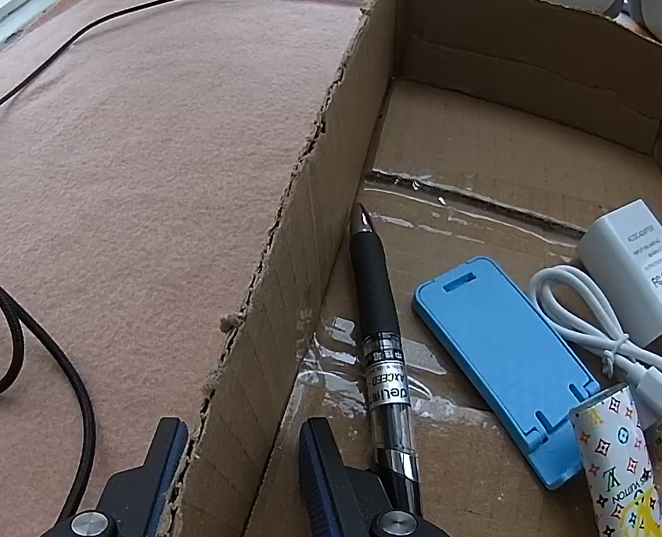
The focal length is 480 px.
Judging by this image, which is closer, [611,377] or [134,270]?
[611,377]

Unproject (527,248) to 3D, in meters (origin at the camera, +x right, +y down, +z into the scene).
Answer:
(0.076, -0.008, 0.175)

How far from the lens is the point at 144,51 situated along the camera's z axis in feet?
0.849

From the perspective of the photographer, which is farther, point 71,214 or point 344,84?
point 71,214

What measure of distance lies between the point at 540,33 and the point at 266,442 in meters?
0.216

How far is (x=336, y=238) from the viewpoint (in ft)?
0.515

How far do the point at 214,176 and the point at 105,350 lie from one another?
86 mm

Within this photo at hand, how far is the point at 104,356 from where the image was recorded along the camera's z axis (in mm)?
144

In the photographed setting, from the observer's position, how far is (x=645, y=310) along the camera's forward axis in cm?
13.9

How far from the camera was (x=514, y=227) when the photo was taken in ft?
0.593

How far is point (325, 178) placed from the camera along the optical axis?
129 mm

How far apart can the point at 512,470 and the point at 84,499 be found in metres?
0.126

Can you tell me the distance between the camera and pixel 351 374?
0.142 m

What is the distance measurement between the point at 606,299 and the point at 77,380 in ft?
0.592

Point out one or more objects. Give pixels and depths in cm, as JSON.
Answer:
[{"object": "black pen", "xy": [383, 350], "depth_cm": 13.4}, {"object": "open brown cardboard box", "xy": [242, 335], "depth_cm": 8.4}]

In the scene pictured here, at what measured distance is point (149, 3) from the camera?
0.299 m

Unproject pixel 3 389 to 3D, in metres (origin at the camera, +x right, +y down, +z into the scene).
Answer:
(-0.108, 0.040, 0.130)

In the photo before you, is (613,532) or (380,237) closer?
(613,532)
